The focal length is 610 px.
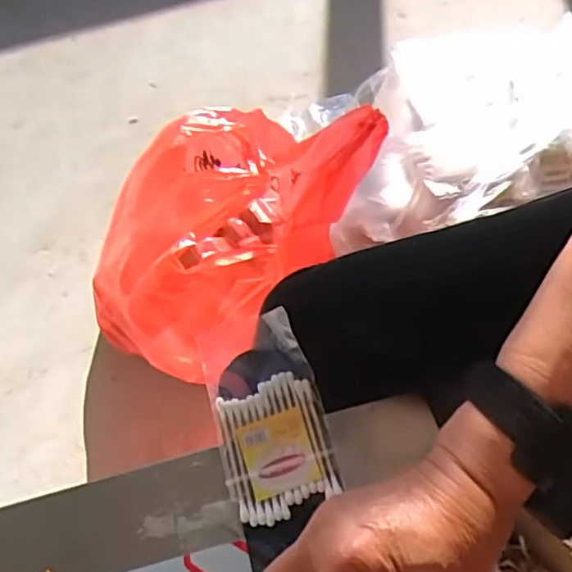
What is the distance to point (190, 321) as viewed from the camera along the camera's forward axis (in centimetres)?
81.9

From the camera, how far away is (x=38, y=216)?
1.116m

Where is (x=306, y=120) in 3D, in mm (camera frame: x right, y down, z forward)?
(34, -266, 975)

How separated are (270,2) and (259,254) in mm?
850

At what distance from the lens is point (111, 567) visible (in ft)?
1.107

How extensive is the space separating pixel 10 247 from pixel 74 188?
16.7cm

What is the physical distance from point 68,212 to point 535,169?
807 millimetres

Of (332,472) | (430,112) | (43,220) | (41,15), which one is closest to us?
(332,472)

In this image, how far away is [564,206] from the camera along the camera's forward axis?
14.87 inches

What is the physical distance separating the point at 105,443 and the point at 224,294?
27.6cm

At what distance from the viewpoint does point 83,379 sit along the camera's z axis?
3.059ft

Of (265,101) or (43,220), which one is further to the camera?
(265,101)

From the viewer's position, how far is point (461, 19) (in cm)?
135.7

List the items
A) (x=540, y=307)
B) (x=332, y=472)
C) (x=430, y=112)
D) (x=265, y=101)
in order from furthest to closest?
(x=265, y=101), (x=430, y=112), (x=332, y=472), (x=540, y=307)

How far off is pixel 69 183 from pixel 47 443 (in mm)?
513

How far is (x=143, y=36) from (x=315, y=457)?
1272mm

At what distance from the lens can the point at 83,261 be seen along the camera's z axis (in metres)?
1.091

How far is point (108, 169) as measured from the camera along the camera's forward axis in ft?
3.904

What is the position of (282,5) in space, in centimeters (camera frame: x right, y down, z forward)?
(-0.8, -62.1, 134.1)

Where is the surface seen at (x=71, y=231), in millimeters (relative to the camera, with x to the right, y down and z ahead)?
(-394, -100, 1113)

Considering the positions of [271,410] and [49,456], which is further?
[49,456]

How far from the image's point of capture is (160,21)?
1.415m

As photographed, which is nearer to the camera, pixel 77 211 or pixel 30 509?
pixel 30 509
